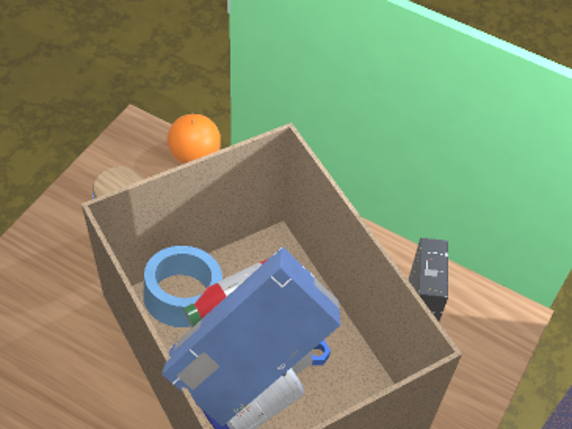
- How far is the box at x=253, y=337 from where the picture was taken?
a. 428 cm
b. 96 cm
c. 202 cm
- b
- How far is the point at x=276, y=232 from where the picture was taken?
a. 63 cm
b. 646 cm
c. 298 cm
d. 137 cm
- d
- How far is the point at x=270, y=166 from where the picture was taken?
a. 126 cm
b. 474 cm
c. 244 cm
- a
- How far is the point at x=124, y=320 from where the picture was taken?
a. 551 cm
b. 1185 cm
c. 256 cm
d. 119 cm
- d
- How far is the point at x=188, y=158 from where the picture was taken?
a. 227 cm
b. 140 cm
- b
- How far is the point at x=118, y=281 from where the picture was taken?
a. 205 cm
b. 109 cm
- b
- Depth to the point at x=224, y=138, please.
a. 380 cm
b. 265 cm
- b
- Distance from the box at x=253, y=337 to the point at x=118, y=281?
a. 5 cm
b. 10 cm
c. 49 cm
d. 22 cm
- d
